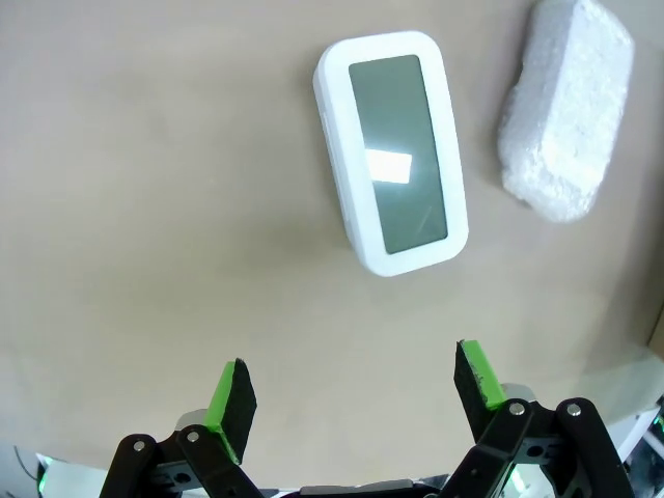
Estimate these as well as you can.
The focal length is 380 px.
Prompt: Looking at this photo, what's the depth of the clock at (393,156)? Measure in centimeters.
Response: 19.9 centimeters

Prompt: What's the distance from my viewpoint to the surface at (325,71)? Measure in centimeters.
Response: 17.9 centimeters

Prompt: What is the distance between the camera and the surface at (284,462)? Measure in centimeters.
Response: 32.7 centimeters

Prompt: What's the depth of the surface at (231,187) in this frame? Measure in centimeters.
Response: 23.5 centimeters

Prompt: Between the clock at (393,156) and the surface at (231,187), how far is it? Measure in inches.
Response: 4.1 inches

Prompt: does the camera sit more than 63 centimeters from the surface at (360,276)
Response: no

